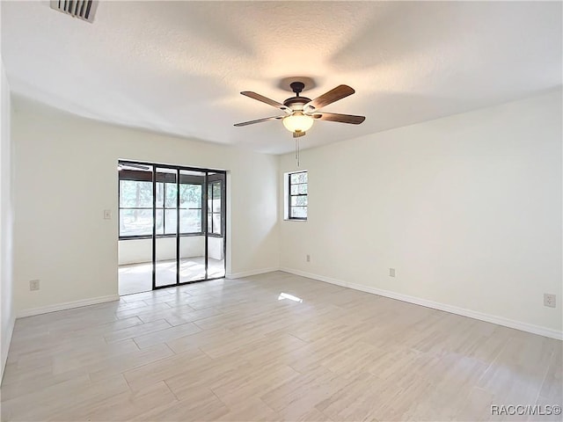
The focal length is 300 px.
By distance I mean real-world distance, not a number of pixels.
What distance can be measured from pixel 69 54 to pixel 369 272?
4.37 metres

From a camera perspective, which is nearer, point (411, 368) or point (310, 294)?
point (411, 368)

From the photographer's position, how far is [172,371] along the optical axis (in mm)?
2381

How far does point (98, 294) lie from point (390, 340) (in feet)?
12.5

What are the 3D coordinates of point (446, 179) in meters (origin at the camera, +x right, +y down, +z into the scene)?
(2.10, -0.40, 3.78)

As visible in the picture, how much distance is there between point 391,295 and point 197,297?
112 inches

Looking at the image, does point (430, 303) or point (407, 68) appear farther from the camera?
point (430, 303)

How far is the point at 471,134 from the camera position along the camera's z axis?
3545mm

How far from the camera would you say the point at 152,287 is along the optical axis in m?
4.80

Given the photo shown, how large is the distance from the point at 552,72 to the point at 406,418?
299 centimetres

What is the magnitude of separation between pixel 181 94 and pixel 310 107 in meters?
1.32

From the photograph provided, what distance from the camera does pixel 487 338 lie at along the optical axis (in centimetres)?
297

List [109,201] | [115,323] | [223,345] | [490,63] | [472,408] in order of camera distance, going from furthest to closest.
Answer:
[109,201]
[115,323]
[223,345]
[490,63]
[472,408]

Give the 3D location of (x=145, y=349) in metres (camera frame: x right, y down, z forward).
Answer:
(-1.26, 1.28, 2.75)

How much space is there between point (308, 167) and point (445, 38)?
12.2 feet

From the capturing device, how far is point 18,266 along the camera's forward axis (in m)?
3.57

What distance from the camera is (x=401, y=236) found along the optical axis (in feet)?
13.9

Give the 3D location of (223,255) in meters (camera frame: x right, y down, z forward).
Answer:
(-1.10, 0.85, 5.69)

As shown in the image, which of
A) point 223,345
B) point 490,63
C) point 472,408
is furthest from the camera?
point 223,345

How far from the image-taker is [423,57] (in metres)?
2.28

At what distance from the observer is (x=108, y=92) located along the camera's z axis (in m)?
2.93

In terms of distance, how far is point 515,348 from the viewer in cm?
277

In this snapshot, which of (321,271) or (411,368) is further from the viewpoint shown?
(321,271)
